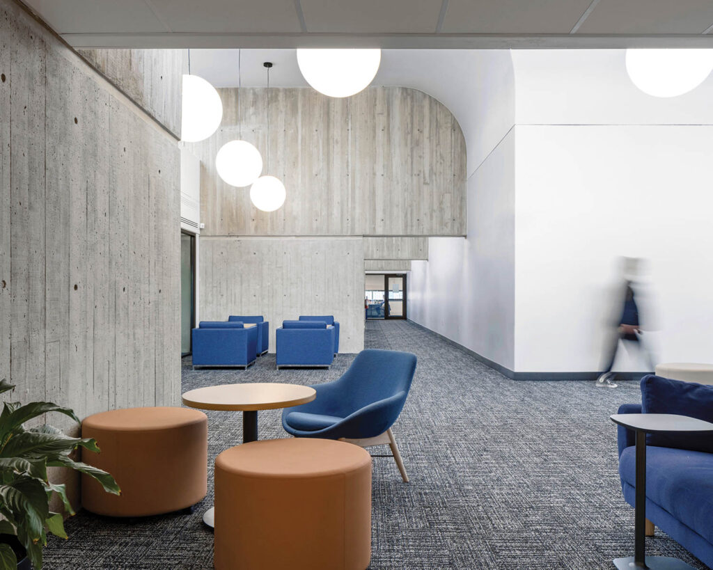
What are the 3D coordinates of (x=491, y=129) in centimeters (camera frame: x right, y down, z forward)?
(235, -271, 945)

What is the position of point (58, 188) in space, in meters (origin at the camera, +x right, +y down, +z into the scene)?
(-1.64, -0.53, 2.98)

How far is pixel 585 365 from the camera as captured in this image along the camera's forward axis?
795cm

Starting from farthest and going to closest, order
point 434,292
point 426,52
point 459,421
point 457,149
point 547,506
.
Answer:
point 434,292
point 457,149
point 426,52
point 459,421
point 547,506

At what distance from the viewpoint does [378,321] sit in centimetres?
2581

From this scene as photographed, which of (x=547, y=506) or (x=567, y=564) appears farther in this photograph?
(x=547, y=506)

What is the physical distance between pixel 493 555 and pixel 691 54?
190 inches

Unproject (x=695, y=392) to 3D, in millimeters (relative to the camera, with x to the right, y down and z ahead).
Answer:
(1763, 557, 2807)

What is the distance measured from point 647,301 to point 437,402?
150 inches

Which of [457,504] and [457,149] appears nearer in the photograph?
[457,504]

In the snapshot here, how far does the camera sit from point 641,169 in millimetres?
7941

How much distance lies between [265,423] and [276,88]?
8678mm

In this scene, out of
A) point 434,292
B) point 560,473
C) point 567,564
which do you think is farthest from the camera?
point 434,292

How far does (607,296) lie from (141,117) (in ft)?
22.0

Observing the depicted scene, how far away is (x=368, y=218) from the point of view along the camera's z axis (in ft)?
38.1

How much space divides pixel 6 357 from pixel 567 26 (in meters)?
3.27

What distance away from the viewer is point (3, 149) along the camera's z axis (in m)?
2.53

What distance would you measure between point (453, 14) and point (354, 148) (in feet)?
29.7

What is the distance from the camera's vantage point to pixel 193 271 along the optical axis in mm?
11578

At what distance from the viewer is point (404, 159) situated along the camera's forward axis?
11.6 m

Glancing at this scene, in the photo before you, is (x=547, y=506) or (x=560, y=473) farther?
(x=560, y=473)

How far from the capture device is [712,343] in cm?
786

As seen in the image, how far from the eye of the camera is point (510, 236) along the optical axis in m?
8.17
